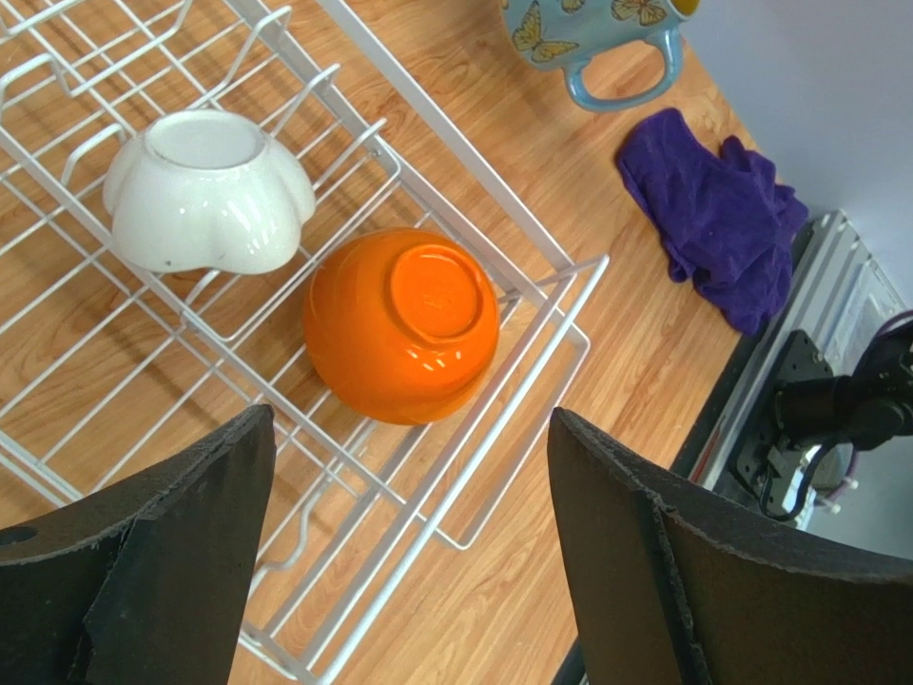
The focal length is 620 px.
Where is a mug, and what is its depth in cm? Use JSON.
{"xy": [563, 29], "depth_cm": 44.3}
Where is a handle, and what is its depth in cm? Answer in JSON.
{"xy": [665, 39], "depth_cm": 42.1}
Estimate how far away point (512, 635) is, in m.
0.420
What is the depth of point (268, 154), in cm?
28.4
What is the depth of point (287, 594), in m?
0.354
